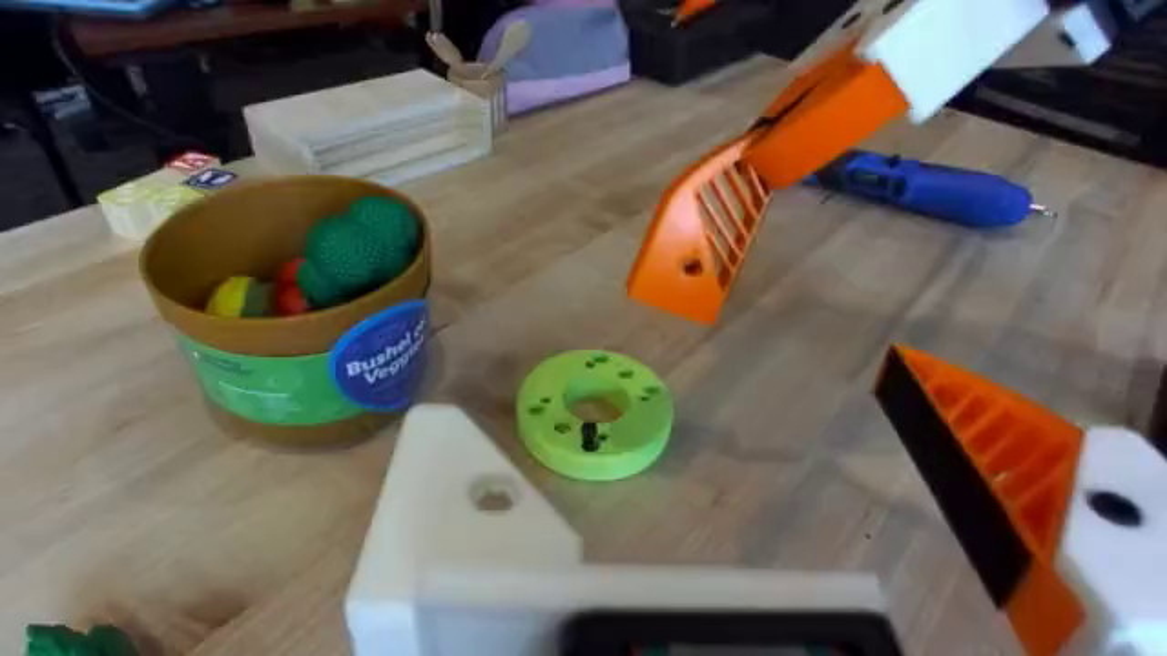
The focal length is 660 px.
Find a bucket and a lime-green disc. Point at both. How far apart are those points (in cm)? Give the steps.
Bucket: at (261, 358), depth: about 31.1 cm
Lime-green disc: at (606, 449), depth: about 35.6 cm
Difference in the image plane: about 17.1 cm
Depth difference = 35.6 - 31.1 = 4.5 cm
Straight-line distance = sqrt(difference in the image plane^2 + depth difference^2) = sqrt(17.1^2 + 4.5^2) = 17.7 cm
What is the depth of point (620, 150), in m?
0.693
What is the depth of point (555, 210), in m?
0.590
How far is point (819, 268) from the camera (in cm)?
53.8
